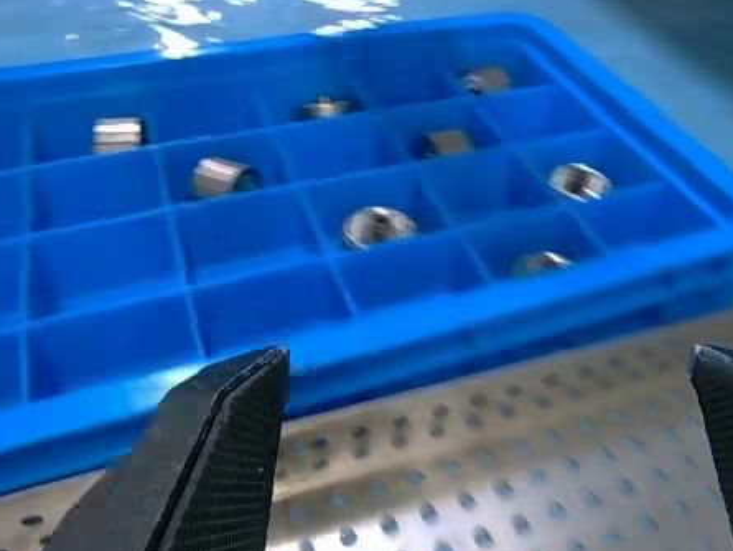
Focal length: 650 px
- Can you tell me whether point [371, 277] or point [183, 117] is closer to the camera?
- point [371, 277]
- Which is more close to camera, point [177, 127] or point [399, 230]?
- point [399, 230]
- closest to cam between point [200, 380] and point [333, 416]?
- point [200, 380]
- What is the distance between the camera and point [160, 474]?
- 6.8 cm
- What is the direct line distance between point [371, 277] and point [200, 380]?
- 18.7 cm
